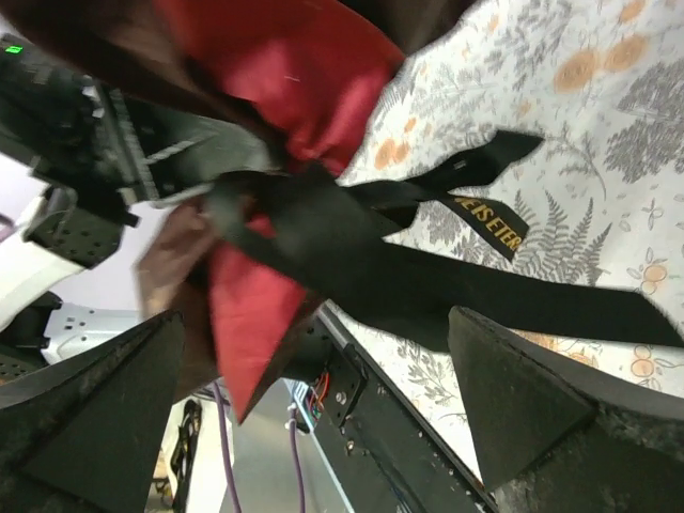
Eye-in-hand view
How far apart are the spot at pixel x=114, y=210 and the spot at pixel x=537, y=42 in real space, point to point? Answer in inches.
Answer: 16.3
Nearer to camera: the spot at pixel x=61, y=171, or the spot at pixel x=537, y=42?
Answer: spot at pixel x=61, y=171
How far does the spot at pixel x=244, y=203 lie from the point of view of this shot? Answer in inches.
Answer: 6.4
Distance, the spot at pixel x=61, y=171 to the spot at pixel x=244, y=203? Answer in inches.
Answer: 8.6
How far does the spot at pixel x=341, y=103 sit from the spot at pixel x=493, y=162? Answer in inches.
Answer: 4.2
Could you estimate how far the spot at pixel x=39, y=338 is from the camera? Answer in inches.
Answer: 18.3
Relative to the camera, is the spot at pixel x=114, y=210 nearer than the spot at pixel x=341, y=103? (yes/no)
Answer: no
